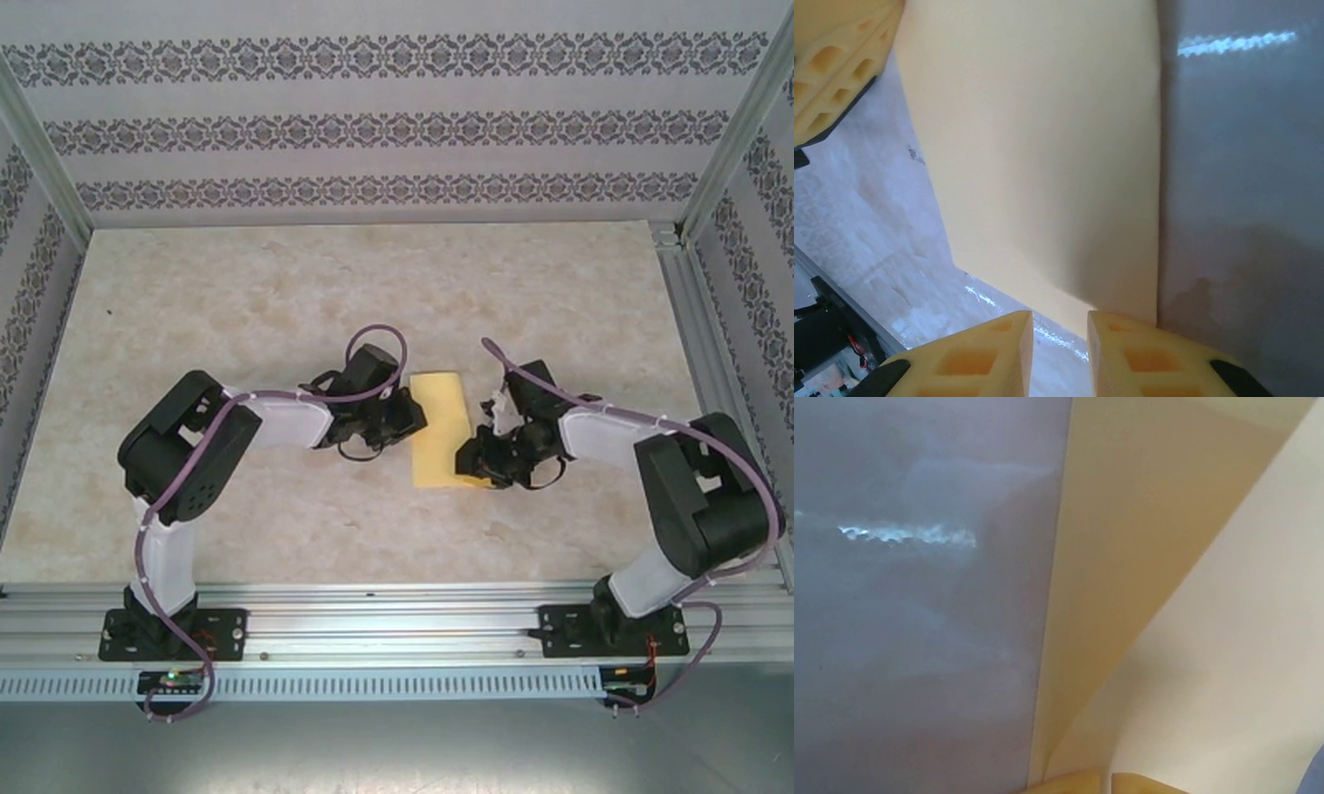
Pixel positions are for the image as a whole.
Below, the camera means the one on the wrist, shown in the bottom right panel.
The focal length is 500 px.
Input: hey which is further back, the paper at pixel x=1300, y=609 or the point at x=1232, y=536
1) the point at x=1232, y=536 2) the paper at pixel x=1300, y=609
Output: 2
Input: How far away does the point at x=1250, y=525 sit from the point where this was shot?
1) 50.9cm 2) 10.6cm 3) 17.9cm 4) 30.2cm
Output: 2
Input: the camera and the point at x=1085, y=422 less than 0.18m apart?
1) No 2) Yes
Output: 2
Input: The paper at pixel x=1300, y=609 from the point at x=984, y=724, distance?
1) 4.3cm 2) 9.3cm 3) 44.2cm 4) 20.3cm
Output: 2
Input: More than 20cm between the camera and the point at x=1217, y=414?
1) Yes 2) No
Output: 2
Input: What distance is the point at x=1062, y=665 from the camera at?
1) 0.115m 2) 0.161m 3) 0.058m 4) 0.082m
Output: 4
